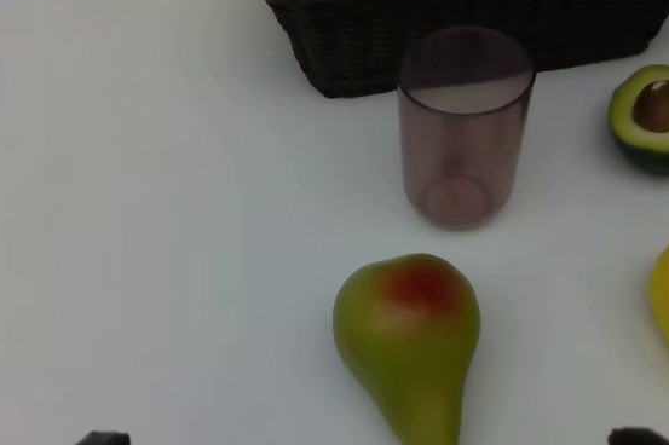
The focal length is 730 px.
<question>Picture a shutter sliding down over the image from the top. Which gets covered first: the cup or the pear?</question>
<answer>The cup</answer>
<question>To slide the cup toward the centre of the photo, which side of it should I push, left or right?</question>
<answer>Right</answer>
